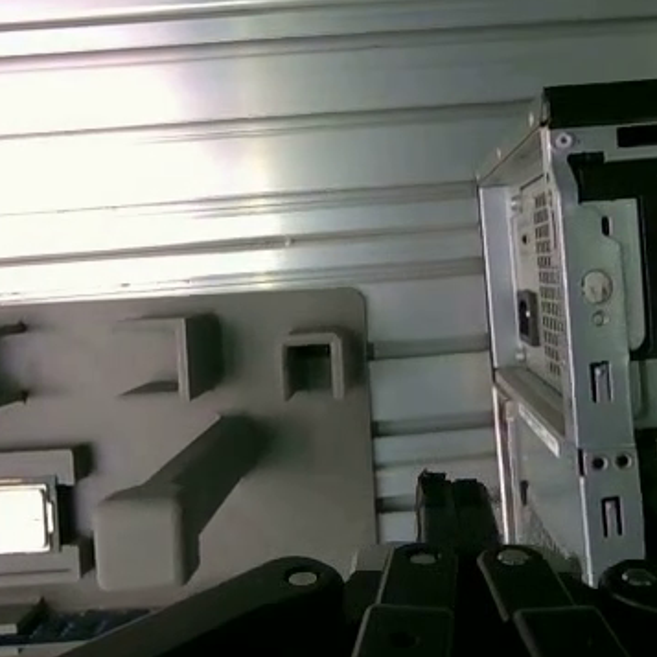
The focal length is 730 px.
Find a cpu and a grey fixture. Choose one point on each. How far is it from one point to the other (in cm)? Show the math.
Cpu: pixel (15, 518), depth ~ 35.0 cm
Grey fixture: pixel (253, 376), depth ~ 36.7 cm
Gap in the image plane ~ 13.1 cm
Depth gap = 36.7 - 35.0 = 1.7 cm
Distance = sqrt(gap in the image plane**2 + depth gap**2) = sqrt(13.1**2 + 1.7**2) = 13.2 cm
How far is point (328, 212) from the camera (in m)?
0.373
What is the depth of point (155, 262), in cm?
37.1
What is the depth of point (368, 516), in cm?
37.0
